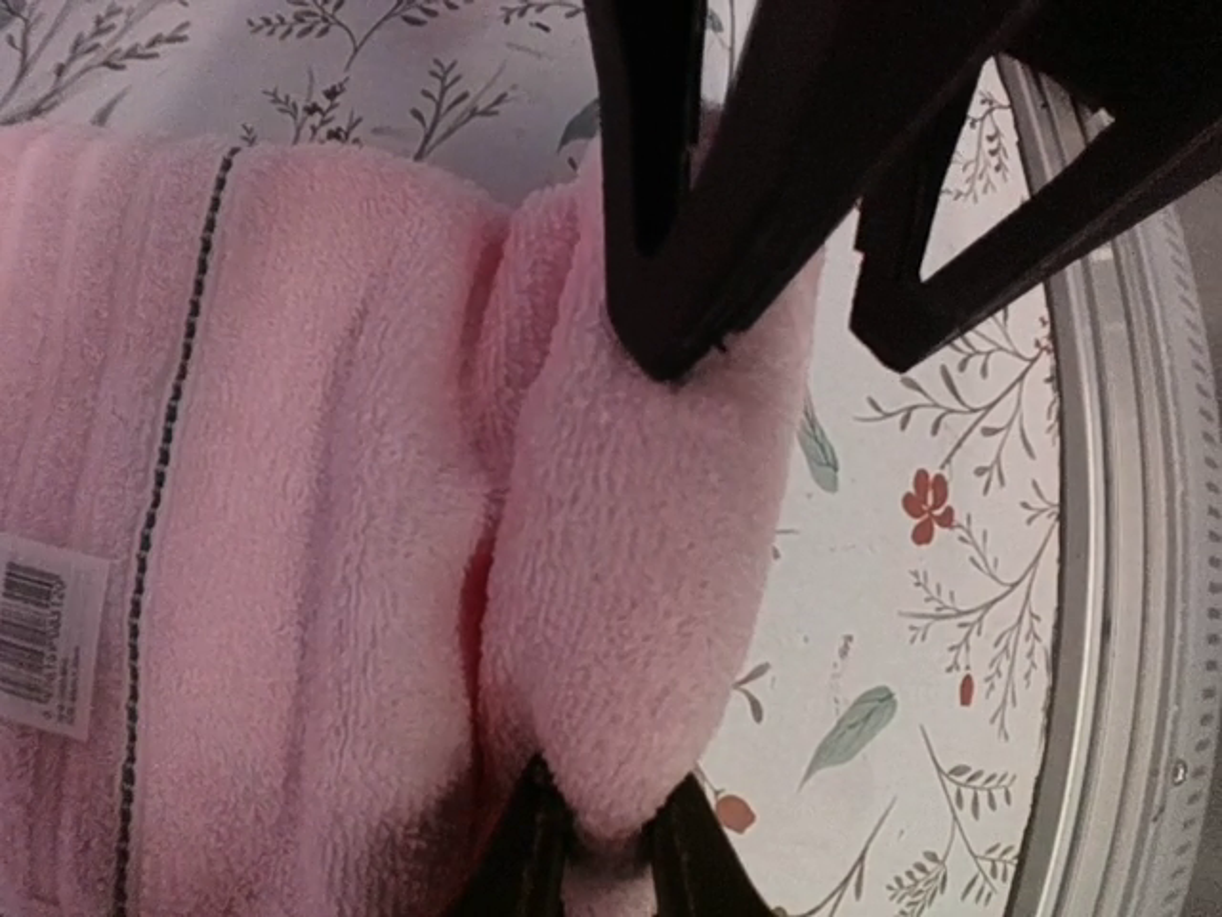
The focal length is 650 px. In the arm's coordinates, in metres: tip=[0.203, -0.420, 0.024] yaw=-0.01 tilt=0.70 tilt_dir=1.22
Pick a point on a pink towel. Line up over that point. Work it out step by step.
Pink towel: pixel (316, 386)
Going straight down, the gripper lands at: (607, 778)
Gap right in the picture ≈ -0.048 m
Gap up in the picture ≈ 0.061 m
Picture right, in the arm's axes = (cos(yaw), sin(yaw)) = (cos(-0.01), sin(-0.01)) = (1.000, -0.010)
Picture up, in the arm's axes = (-sin(yaw), cos(yaw)) = (0.010, 1.000)
Move = gap right × picture right + gap up × picture up = -0.048 × (1.000, -0.010) + 0.061 × (0.010, 1.000) = (-0.047, 0.061) m
Goal = tip + move = (0.203, -0.420) + (-0.047, 0.061) = (0.156, -0.359) m
Distance to move = √((-0.047)² + 0.061²) = 0.077 m
Lined up before moving (within 0.02 m)? 0.077 ≥ 0.02, so no
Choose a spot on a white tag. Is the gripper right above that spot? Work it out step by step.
White tag: pixel (52, 587)
Going straight down, the gripper lands at: (607, 778)
Gap right in the picture ≈ -0.095 m
Gap up in the picture ≈ 0.024 m
Picture right, in the arm's axes = (cos(yaw), sin(yaw)) = (cos(-0.01), sin(-0.01)) = (1.000, -0.010)
Picture up, in the arm's axes = (-sin(yaw), cos(yaw)) = (0.010, 1.000)
Move = gap right × picture right + gap up × picture up = -0.095 × (1.000, -0.010) + 0.024 × (0.010, 1.000) = (-0.095, 0.025) m
Goal = tip + move = (0.203, -0.420) + (-0.095, 0.025) = (0.108, -0.395) m
Distance to move = √((-0.095)² + 0.025²) = 0.098 m
Lined up (within 0.02 m)? 0.098 ≥ 0.02, so no
